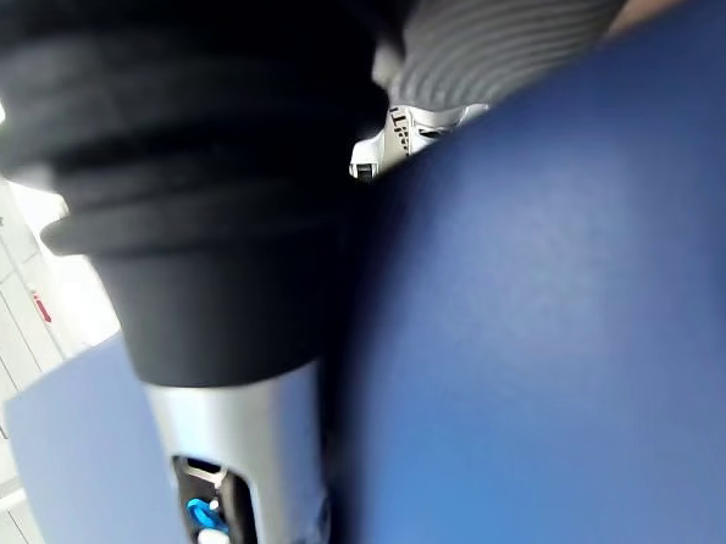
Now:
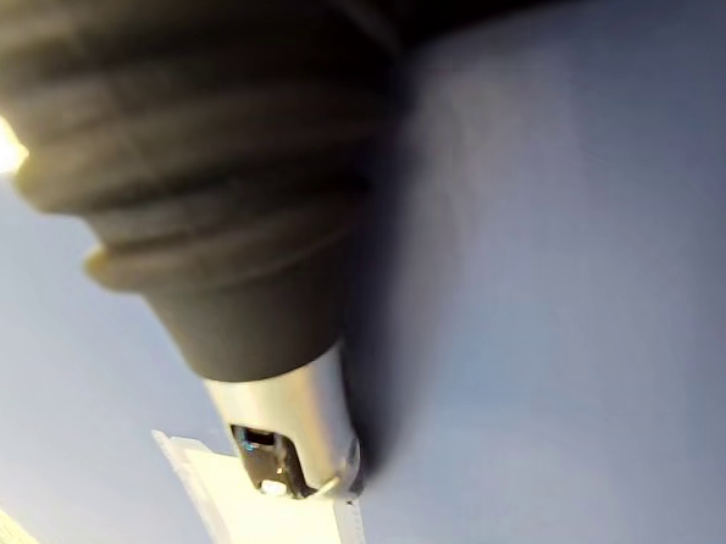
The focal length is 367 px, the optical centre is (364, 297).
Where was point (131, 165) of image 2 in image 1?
on the gripper
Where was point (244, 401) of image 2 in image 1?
on the gripper
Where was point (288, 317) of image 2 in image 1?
on the gripper
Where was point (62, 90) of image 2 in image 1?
on the gripper
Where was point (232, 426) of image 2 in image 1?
on the gripper
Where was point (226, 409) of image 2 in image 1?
on the gripper
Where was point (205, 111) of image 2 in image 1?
on the gripper
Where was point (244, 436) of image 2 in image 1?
on the gripper
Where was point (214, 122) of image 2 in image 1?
on the gripper
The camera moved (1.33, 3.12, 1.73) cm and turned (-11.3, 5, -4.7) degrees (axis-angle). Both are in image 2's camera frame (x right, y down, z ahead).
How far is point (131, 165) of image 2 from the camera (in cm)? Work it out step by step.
Same point in image 1: it moves with the camera, so can't triangulate
Depth by eye ≈ 6.4 cm
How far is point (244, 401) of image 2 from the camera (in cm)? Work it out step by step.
Same point in image 1: it moves with the camera, so can't triangulate
Depth by eye ≈ 9.6 cm
